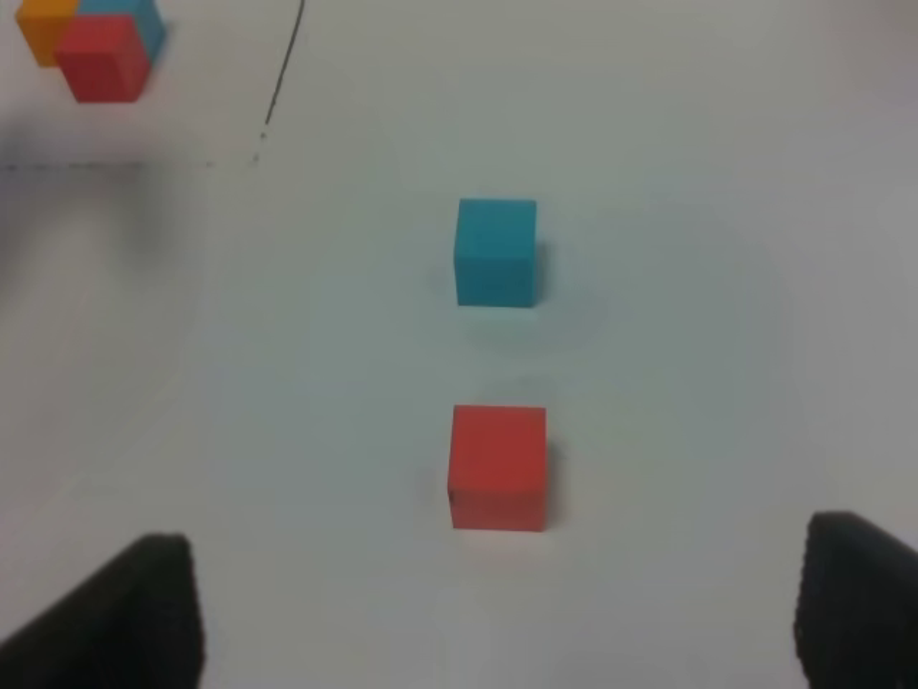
Question: To approach the red block at (498, 452) from the side facing the orange block at (43, 36), do I come in from the left or right, in the camera view?
Answer: left

Question: After spinning the image a half circle, would the orange block at (43, 36) lie left or right of centre?
Answer: right

Question: If a radar at the camera scanned the scene, which of the red block at (498, 452) or the orange block at (43, 36) would give the longer echo delay?
Answer: the orange block

Question: Dragging both straight at the camera, does the red block at (498, 452) reach it after the orange block at (43, 36)?
Answer: no

Question: Picture a shutter sliding up over the image from the bottom. Which gets covered first: the teal-blue cube at (495, 230) or the red block at (498, 452)?
Answer: the red block

